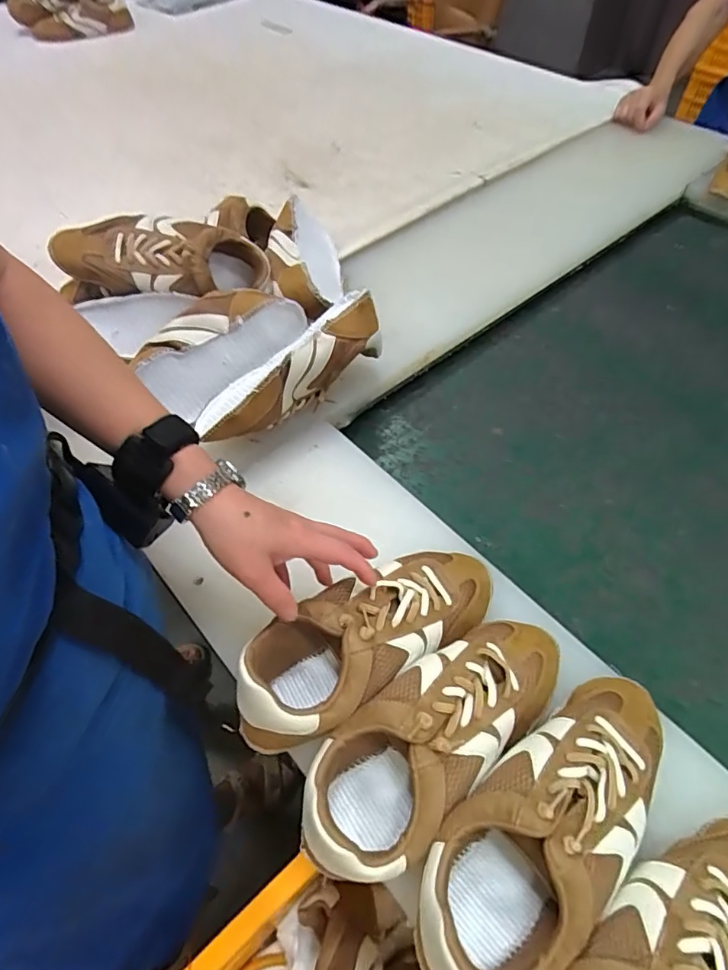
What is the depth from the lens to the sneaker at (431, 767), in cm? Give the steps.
Edge pixels: (527, 625), (320, 871)
True span across the line of sight ≈ 23.5 cm
Span in pixels = √((527 − 320)² + (871 − 625)²) = 322 px
Focal length ≈ 520 px
Depth = focal length × true span / span in pixels = 520 × 23.5 / 322 = 38.0 cm
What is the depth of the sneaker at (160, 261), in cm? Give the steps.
Edge pixels: (50, 256), (266, 256)
True span across the line of sight ≈ 25.7 cm
Span in pixels = 266 − 50 = 216 px
Depth = focal length × true span / span in pixels = 520 × 25.7 / 216 = 61.9 cm
